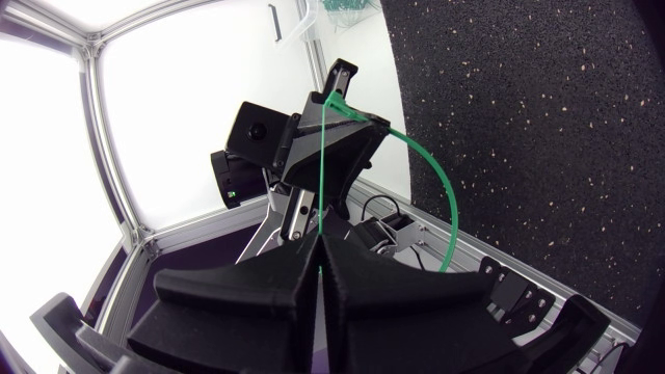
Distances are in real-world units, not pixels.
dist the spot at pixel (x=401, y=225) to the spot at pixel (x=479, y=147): 24.5 centimetres
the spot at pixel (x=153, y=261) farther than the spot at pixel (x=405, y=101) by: 18.7 centimetres
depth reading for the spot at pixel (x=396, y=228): 47.8 centimetres
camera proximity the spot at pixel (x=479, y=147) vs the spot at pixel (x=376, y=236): The spot at pixel (x=479, y=147)
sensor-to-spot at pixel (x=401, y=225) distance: 47.8 centimetres
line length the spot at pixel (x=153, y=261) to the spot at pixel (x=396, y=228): 76.1 centimetres
